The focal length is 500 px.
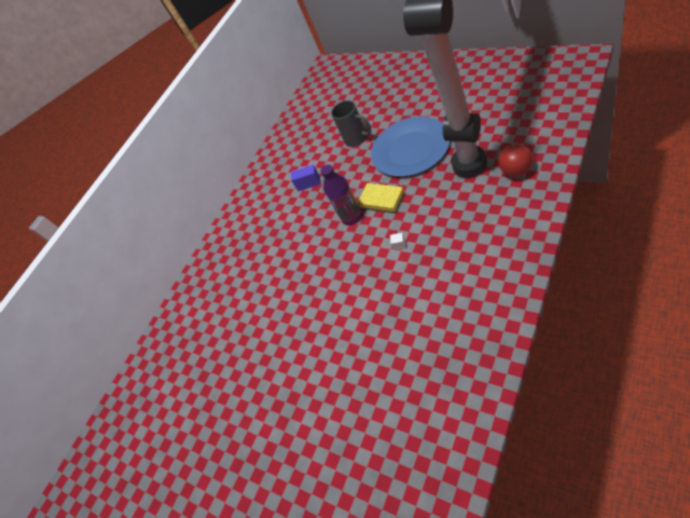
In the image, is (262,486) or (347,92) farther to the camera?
(347,92)

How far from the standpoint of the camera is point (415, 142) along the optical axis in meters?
1.342

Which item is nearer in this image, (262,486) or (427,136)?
(262,486)

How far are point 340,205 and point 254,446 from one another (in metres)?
0.571

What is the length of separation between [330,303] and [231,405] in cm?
31.4

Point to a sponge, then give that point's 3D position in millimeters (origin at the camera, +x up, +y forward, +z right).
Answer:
(381, 198), at (153, 1248, 90)

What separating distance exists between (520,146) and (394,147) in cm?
35.4

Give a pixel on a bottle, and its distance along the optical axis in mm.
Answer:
[341,196], 1180 mm

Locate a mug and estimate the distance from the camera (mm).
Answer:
(350, 123), 1358 mm

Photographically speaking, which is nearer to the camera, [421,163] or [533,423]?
[421,163]

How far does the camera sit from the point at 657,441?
133.1 centimetres

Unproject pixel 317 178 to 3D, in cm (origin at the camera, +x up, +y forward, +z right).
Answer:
(22.1, 137.1, -7.6)

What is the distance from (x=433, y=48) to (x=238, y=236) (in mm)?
733

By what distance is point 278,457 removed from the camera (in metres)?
0.998

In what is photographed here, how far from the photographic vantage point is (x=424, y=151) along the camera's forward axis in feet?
4.311

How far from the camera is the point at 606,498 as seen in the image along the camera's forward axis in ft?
4.271

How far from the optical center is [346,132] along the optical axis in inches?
54.35

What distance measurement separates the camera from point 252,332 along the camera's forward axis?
1.188 metres

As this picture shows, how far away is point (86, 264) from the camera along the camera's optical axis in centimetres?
114.4

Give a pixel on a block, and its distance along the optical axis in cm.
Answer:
(305, 178), 136.5 cm

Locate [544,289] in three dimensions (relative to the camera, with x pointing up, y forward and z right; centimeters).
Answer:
(-6.1, 99.7, 40.0)
